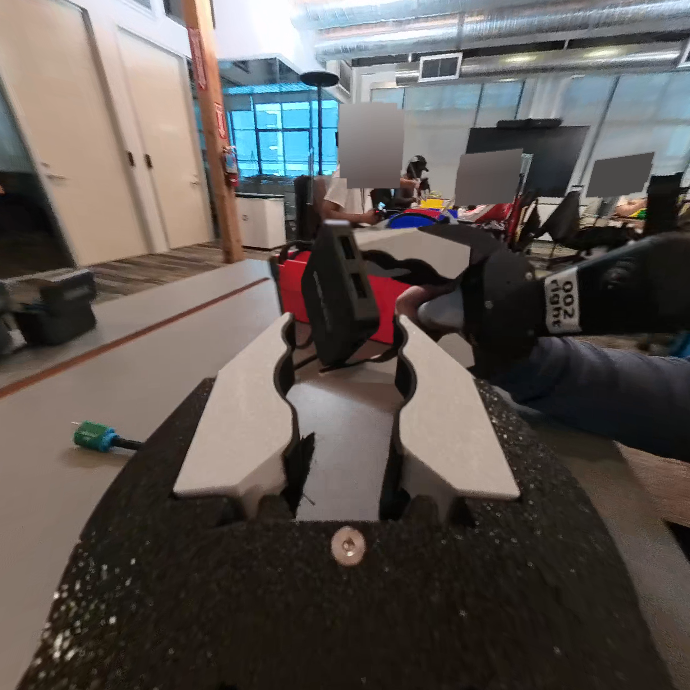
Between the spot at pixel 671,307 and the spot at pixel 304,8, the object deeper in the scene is the spot at pixel 304,8.
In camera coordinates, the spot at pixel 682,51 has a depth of three hundred ninety-two centimetres.
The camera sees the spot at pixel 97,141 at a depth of three hundred twenty-five centimetres.
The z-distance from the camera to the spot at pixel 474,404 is eight centimetres.
